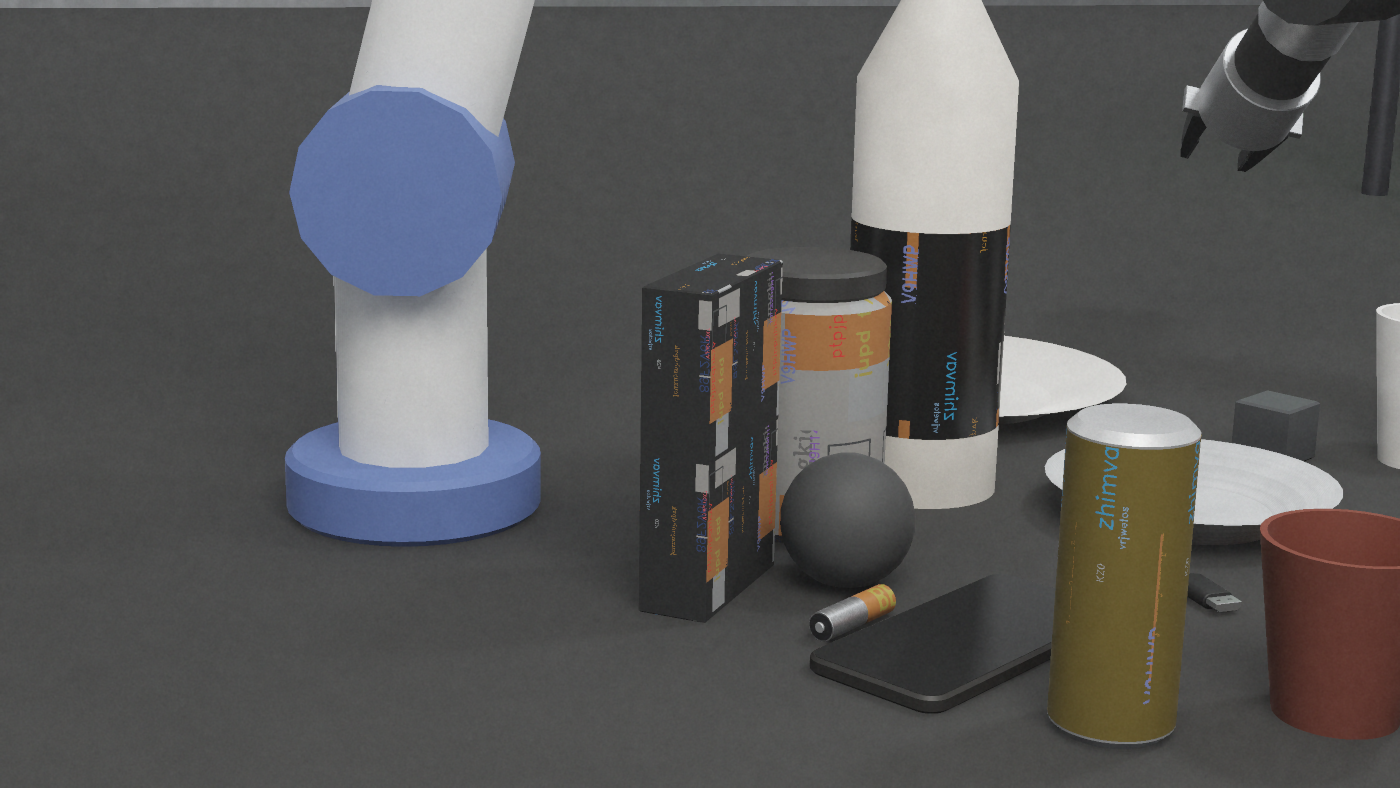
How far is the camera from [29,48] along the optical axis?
341.5 centimetres

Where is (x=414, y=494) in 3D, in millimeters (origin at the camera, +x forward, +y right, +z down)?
(1030, -146, 52)

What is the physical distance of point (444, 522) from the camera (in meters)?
1.037

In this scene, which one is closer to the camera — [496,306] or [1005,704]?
[1005,704]

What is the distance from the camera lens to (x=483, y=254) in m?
1.062

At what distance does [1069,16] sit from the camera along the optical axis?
449.1 cm

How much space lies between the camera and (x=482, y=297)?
106.5cm

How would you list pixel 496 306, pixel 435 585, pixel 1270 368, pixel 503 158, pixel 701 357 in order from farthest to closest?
1. pixel 496 306
2. pixel 1270 368
3. pixel 503 158
4. pixel 435 585
5. pixel 701 357

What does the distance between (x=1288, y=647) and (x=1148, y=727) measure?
7.2 centimetres

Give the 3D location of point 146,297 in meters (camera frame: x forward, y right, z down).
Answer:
(1.591, -0.438, -0.076)

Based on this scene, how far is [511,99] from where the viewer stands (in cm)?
285.8

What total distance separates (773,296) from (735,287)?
0.051 metres

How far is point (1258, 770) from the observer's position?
2.637 feet

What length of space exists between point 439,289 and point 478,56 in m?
0.121

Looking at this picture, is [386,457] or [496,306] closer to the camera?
[386,457]

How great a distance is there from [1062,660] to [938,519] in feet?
0.914

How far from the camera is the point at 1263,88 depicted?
4.546 feet
